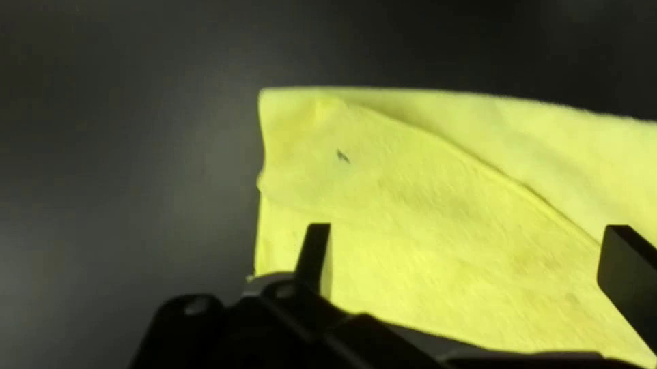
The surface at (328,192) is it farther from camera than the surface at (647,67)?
yes

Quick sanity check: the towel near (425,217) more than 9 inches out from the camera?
yes

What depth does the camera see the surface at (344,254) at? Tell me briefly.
Depth: 13.9 inches.

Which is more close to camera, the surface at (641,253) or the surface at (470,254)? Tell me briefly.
That's the surface at (641,253).

